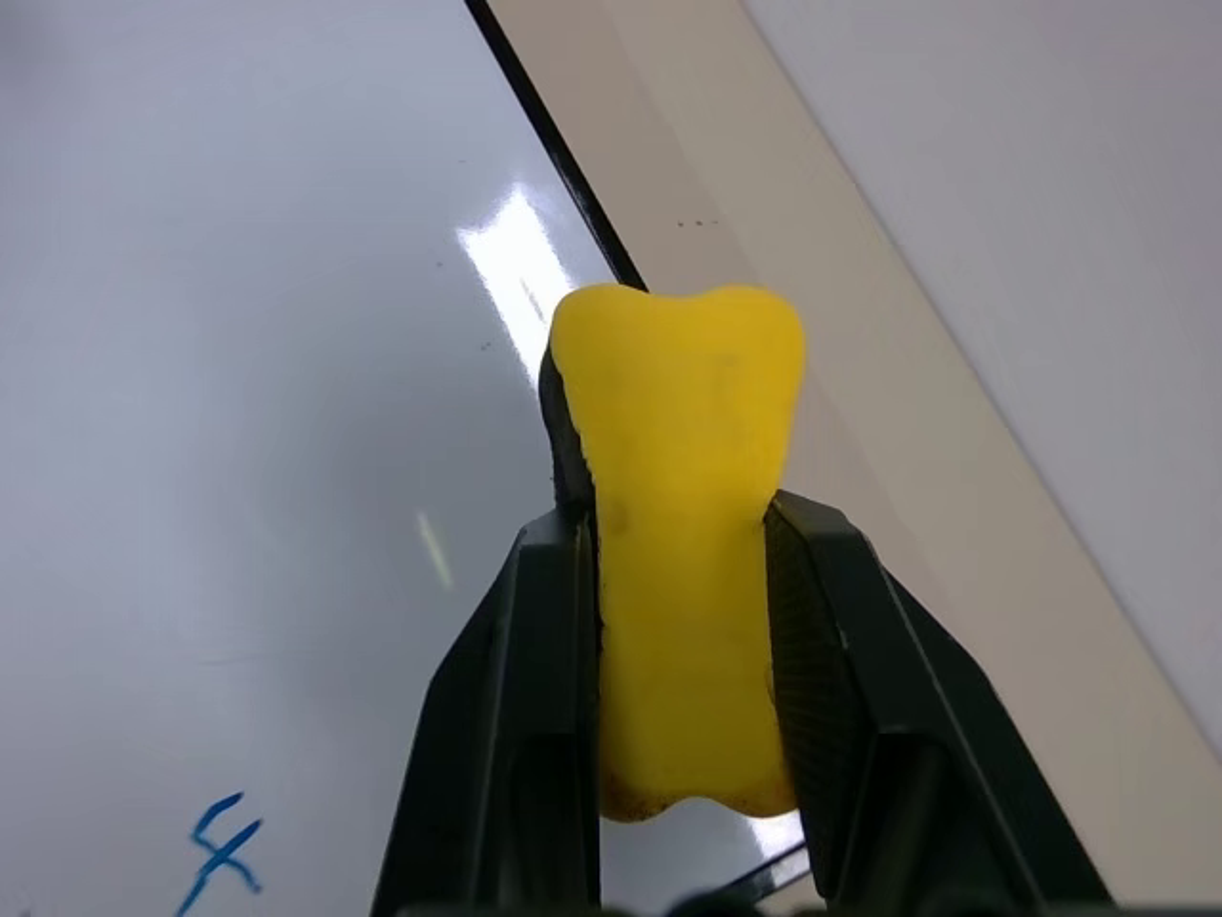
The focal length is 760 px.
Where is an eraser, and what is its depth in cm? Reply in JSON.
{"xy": [686, 556], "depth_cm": 9.1}
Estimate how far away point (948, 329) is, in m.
0.196
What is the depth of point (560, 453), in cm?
10.0
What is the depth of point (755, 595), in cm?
9.2
